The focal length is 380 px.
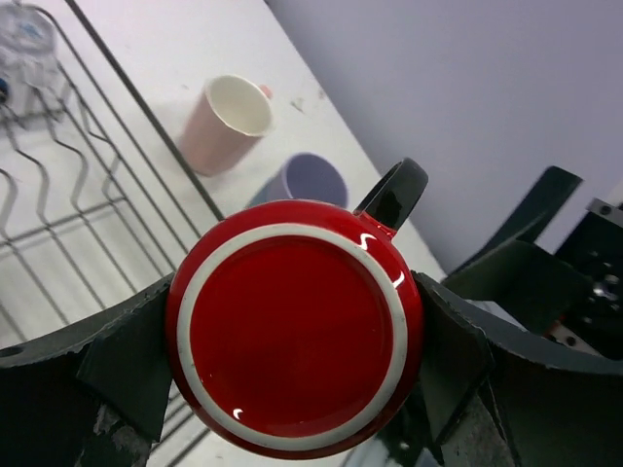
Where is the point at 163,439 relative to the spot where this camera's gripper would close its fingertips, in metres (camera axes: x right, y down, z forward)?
(-0.134, 0.162, 0.196)

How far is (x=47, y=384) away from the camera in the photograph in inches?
2.87

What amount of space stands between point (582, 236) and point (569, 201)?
0.456m

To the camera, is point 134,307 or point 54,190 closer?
point 134,307

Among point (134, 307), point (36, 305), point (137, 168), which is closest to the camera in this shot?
point (134, 307)

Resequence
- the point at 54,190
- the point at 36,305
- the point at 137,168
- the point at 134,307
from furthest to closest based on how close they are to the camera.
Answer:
the point at 137,168 → the point at 54,190 → the point at 36,305 → the point at 134,307

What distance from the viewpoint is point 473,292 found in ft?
0.762

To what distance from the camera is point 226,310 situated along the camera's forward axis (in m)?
0.110

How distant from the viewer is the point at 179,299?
0.355ft

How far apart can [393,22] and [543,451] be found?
73.0 centimetres

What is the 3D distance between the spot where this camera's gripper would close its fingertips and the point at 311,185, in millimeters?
285

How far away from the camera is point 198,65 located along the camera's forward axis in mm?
554

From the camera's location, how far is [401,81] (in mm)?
686

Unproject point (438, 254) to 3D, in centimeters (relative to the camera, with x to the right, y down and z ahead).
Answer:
(24.9, 3.7, 78.3)

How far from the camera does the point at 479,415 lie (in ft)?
0.242

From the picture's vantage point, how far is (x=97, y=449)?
0.284 ft

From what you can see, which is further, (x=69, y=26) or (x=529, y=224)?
(x=69, y=26)

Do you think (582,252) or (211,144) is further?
(211,144)

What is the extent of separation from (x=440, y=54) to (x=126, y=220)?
551 mm

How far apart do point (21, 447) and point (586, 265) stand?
26.2 cm

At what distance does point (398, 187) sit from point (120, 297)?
0.325 metres

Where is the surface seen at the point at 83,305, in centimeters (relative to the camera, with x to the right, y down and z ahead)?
(-21.6, 6.3, 34.6)

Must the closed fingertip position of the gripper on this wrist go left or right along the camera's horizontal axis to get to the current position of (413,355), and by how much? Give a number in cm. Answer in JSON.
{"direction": "right", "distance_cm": 3.6}

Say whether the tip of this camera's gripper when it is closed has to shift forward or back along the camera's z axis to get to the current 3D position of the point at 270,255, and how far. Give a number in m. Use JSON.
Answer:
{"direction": "back", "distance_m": 0.039}

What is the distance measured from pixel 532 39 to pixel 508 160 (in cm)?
18.2

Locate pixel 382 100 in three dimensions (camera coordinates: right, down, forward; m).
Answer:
(0.123, -0.259, 0.722)

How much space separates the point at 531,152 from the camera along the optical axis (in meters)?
0.611
